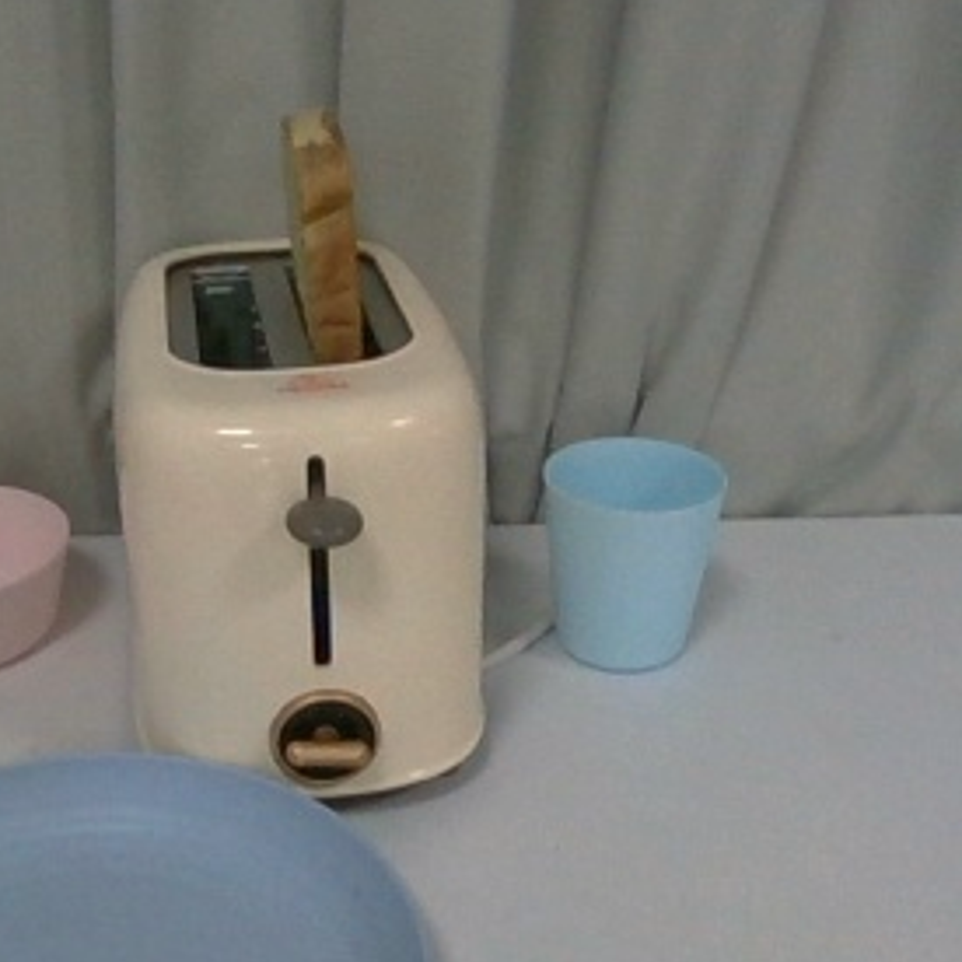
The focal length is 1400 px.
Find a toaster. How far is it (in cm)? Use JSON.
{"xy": [306, 501], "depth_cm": 44.9}
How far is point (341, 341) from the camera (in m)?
0.510
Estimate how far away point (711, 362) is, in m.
0.645
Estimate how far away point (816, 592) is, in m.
0.663
